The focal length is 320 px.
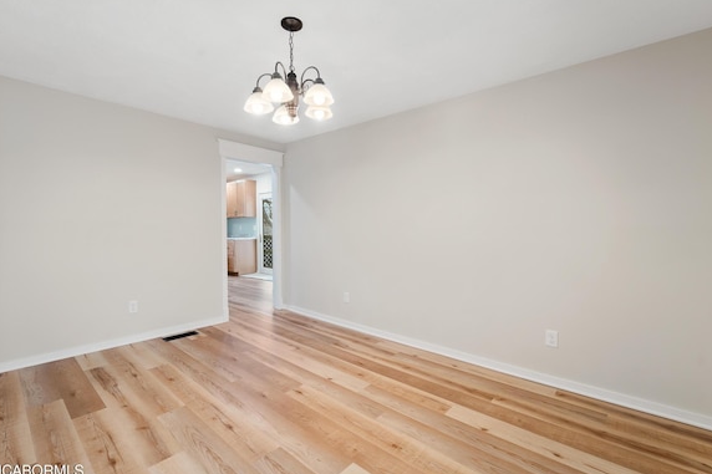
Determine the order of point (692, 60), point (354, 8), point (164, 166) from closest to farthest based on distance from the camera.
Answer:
point (354, 8) → point (692, 60) → point (164, 166)

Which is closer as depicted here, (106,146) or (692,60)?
(692,60)

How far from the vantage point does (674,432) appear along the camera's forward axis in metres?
2.01

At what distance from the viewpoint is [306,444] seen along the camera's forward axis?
1784 mm

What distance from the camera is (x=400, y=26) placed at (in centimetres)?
191

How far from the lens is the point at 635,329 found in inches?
88.3

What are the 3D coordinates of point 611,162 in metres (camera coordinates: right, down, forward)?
(1.79, -0.53, 2.29)

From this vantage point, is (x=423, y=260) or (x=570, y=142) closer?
(x=570, y=142)

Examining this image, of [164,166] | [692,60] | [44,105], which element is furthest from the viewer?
[164,166]

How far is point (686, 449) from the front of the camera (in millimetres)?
1851

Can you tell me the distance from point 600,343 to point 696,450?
665 millimetres

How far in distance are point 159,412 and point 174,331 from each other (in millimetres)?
1702

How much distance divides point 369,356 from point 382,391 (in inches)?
25.1

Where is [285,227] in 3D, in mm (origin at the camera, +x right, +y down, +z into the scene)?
(-1052, -153, 4618)

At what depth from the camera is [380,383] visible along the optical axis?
2.51 metres

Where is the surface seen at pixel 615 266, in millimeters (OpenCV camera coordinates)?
(1809, 205, 2296)

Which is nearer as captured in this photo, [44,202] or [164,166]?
[44,202]

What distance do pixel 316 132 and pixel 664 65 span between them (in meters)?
3.19

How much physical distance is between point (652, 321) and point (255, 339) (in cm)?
333

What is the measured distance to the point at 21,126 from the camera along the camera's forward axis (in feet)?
8.34

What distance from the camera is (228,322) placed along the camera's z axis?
3954mm

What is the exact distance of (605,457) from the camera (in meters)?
1.77

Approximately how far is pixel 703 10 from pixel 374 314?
3.32m
